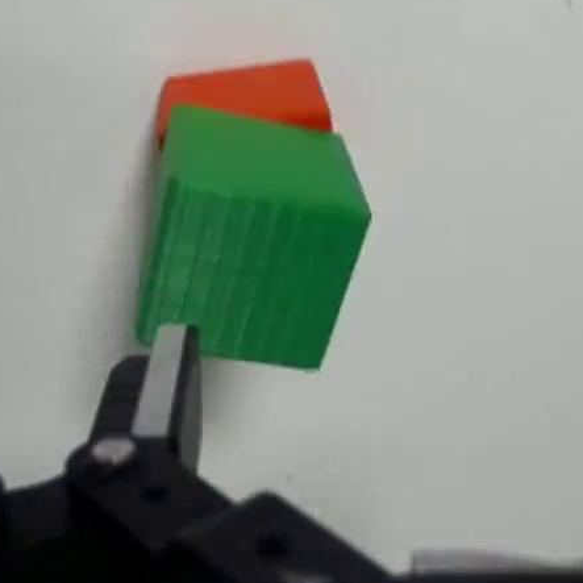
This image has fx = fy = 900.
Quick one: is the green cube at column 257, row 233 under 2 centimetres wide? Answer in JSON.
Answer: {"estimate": false}
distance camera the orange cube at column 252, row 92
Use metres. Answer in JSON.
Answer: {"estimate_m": 0.273}
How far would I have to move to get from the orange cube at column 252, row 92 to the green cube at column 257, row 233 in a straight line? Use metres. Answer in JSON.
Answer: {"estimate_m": 0.074}
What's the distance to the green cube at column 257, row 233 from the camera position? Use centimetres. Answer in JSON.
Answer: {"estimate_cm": 21.3}
